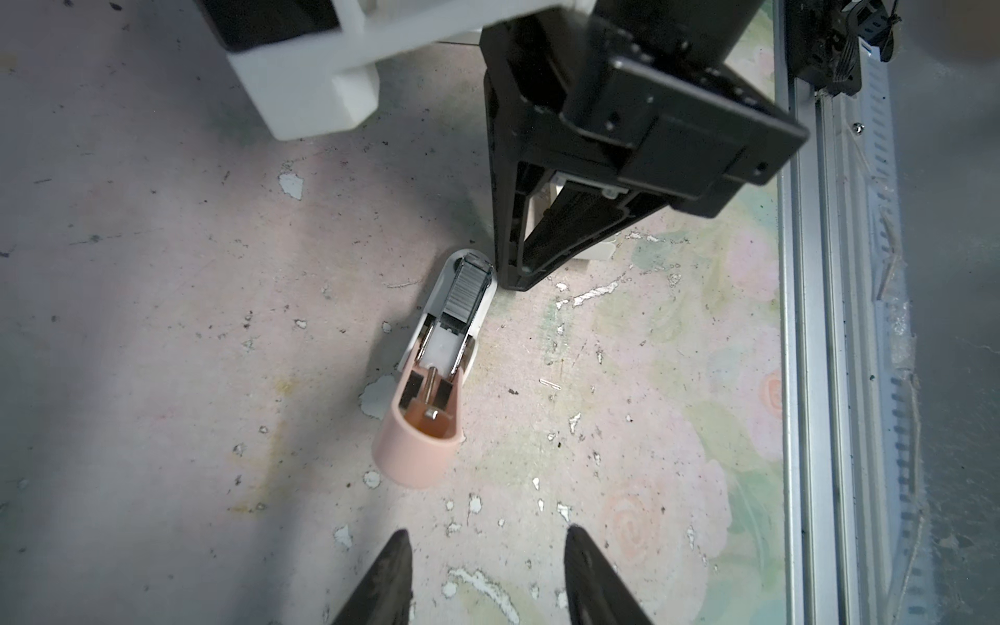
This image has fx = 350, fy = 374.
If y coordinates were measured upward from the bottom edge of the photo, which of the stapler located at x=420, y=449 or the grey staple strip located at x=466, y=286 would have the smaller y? the stapler
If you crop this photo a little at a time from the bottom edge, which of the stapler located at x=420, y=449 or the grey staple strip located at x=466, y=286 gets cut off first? the stapler
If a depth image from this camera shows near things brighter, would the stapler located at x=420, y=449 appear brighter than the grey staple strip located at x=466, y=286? yes
